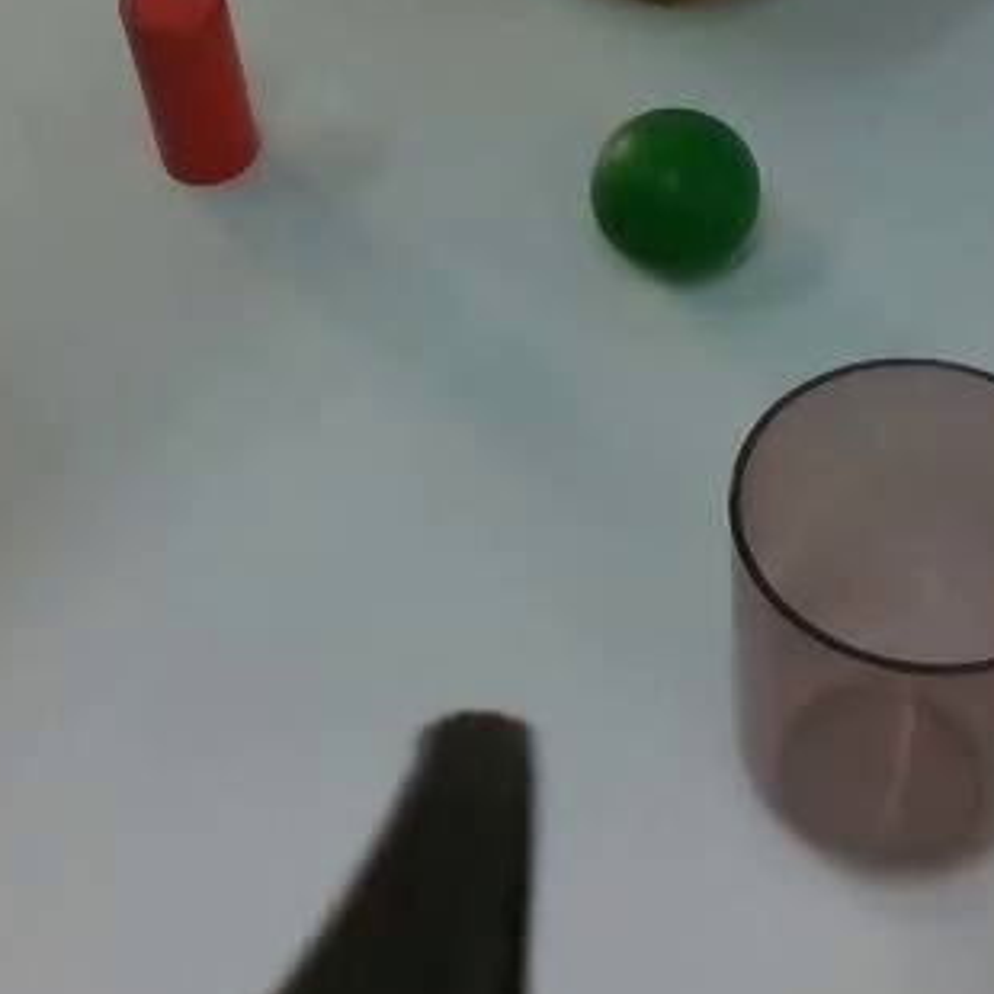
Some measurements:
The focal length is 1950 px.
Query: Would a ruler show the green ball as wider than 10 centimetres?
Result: No
